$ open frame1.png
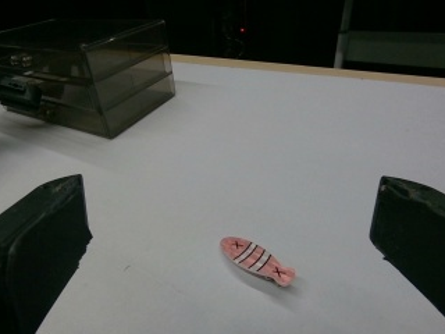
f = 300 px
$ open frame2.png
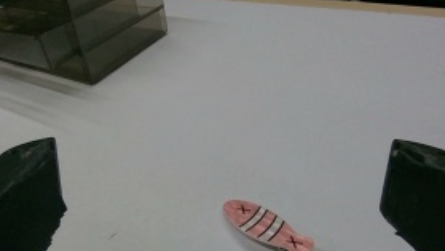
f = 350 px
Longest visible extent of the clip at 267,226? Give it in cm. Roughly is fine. I'd guess 5 cm.
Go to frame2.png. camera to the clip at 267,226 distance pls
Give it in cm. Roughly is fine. That's 18 cm.
